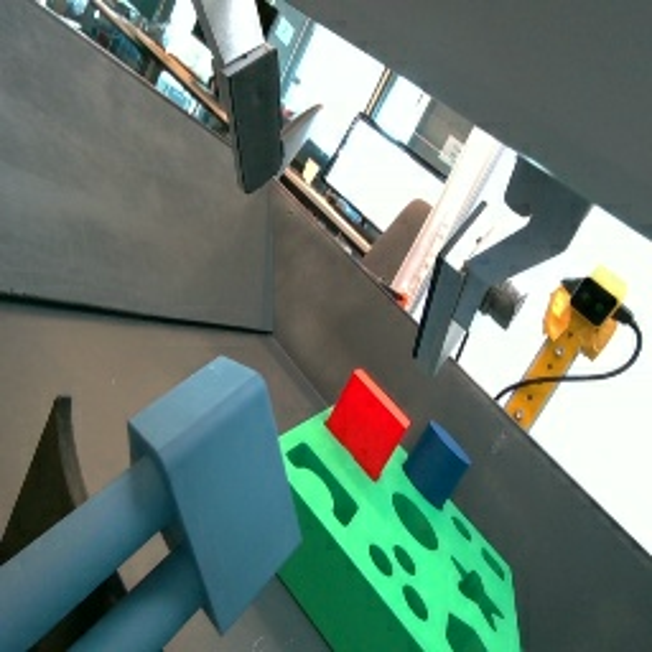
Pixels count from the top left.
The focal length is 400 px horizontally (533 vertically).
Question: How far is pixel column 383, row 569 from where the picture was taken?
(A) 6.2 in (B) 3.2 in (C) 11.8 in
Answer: (C) 11.8 in

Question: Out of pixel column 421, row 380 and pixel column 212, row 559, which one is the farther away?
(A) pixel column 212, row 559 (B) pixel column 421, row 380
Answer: (B) pixel column 421, row 380

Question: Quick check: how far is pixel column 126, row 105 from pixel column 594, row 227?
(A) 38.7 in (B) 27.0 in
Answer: (A) 38.7 in

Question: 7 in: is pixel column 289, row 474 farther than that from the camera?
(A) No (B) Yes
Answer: (B) Yes

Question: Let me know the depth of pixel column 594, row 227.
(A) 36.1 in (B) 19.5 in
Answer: (A) 36.1 in

